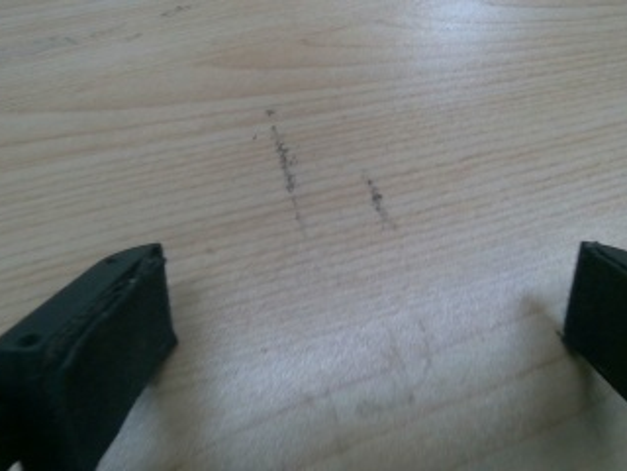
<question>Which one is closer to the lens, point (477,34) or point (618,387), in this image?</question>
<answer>Point (618,387).</answer>
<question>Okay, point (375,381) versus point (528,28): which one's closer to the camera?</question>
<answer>Point (375,381).</answer>
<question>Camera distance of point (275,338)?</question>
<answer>3.9 inches.</answer>
